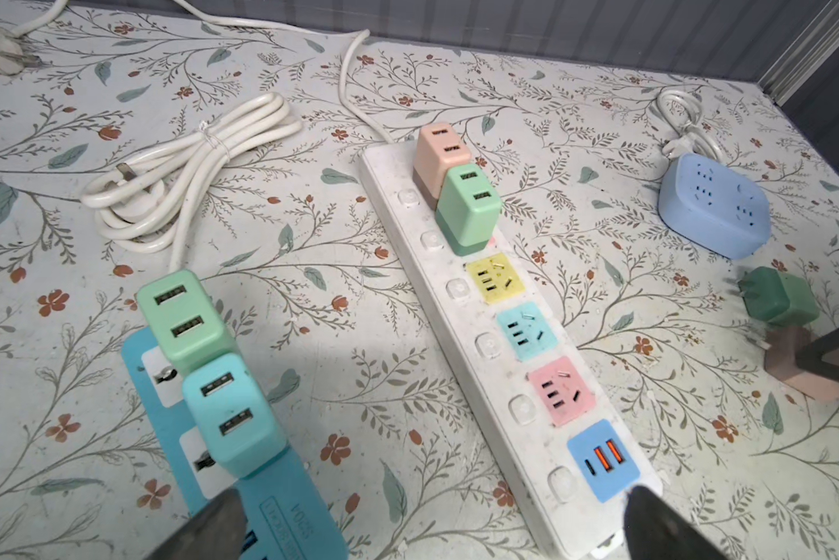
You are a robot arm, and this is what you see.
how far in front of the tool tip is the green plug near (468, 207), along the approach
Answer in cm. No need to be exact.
18 cm
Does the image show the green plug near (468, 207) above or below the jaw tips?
above
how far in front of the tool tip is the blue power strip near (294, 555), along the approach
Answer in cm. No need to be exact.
4 cm
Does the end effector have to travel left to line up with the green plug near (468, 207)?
no
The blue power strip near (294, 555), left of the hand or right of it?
left
